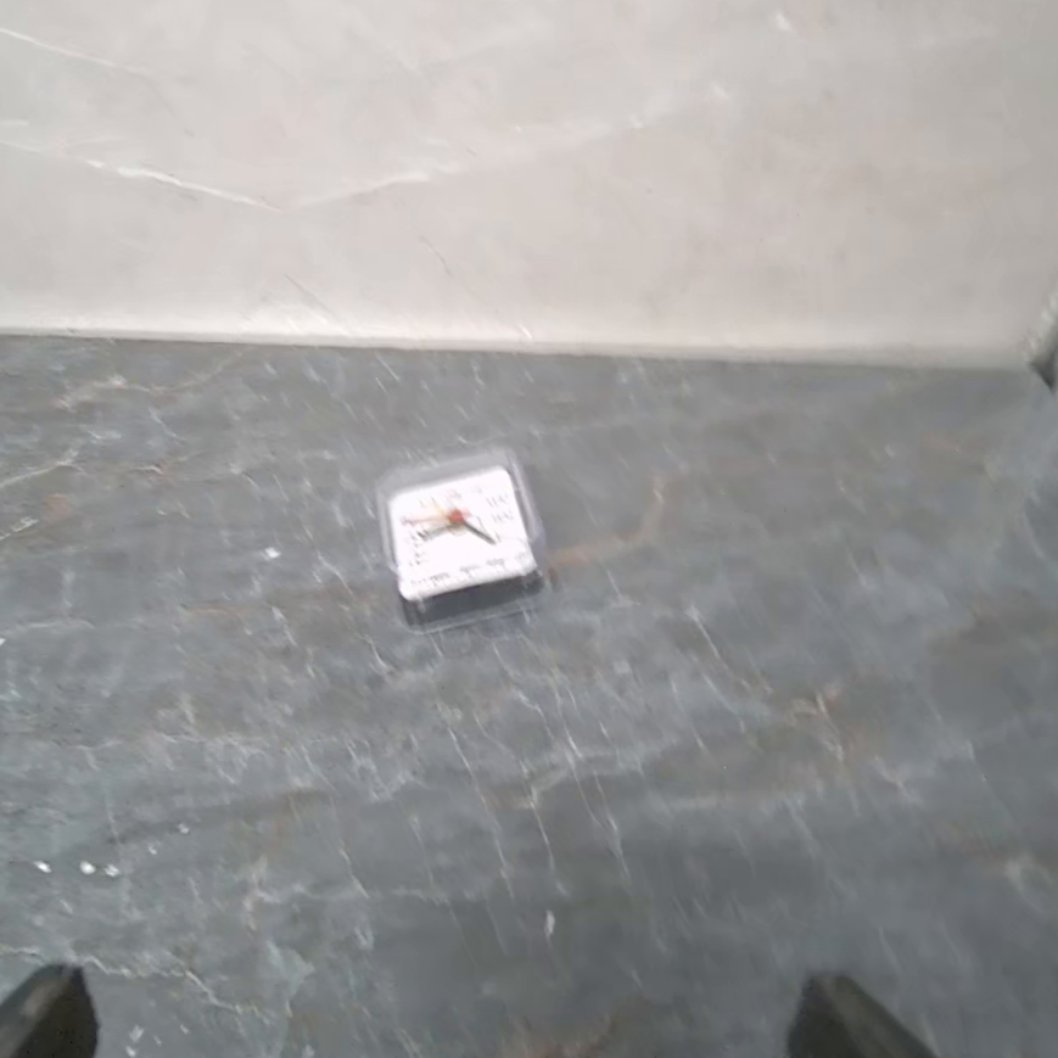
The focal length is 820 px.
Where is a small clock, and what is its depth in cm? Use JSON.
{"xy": [459, 519], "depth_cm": 32.5}
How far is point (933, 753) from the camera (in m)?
0.276
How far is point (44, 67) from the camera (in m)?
0.417
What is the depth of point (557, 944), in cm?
23.1
